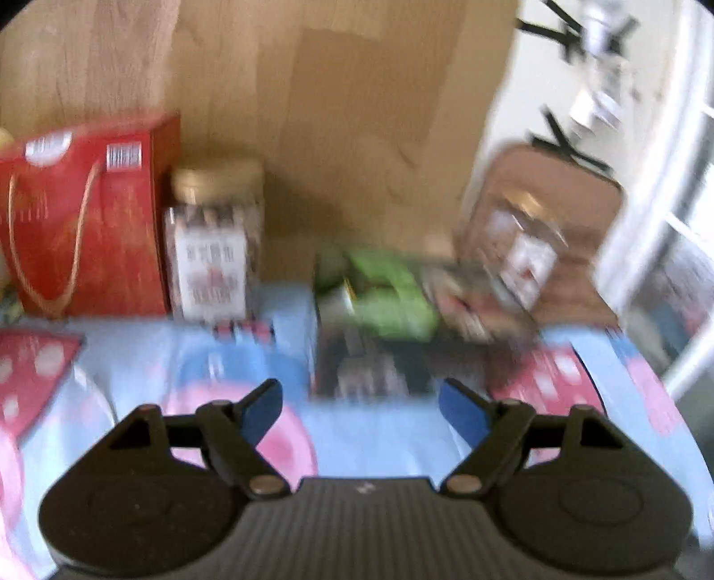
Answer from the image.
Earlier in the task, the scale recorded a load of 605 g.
**Question:** What's the depth of the red gift box at column 89, row 219 in this frame? No need to be exact. Say it as you would aloud.
**Answer:** twenty-two centimetres

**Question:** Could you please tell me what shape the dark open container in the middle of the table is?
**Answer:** It is rectangular, like an open box.

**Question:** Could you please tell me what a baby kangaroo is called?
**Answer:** A baby kangaroo is called a joey.

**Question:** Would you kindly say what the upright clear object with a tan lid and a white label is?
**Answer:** It is a lidded jar.

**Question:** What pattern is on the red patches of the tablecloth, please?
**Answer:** White polka dots

**Question:** How far from the camera would you say the spot at pixel column 173, row 209 is? No need to be exact. Say it as you would aloud.
**Answer:** twenty-four centimetres

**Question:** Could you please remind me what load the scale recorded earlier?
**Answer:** The scale recorded a load of 605 g.

